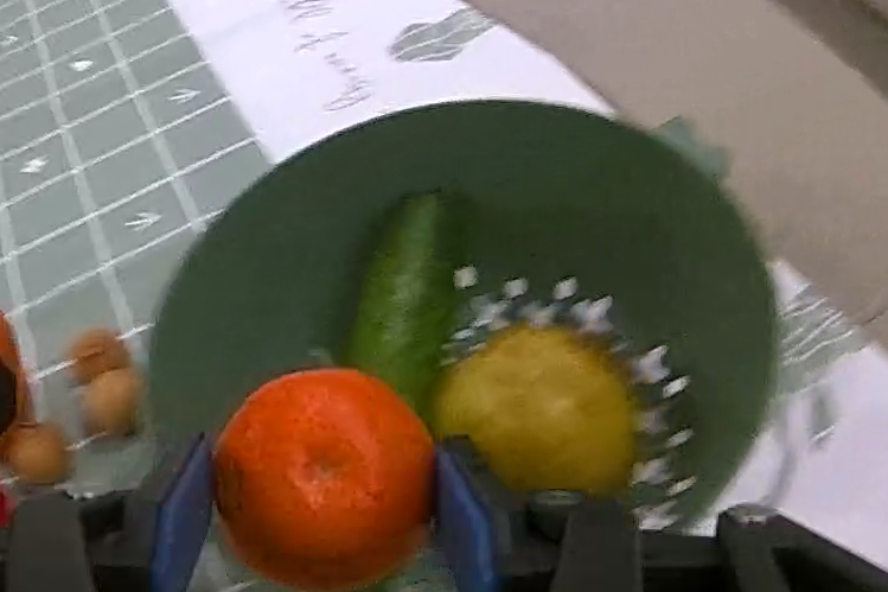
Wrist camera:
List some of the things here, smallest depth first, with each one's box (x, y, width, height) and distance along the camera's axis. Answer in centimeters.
yellow round fruit: [434, 325, 203, 170], 25.2 cm
green cucumber: [345, 192, 119, 224], 29.9 cm
green bowl: [149, 101, 629, 423], 31.8 cm
small brown ball: [2, 422, 68, 64], 33.6 cm
small brown ball: [82, 368, 60, 69], 34.7 cm
small brown ball: [65, 327, 67, 59], 36.6 cm

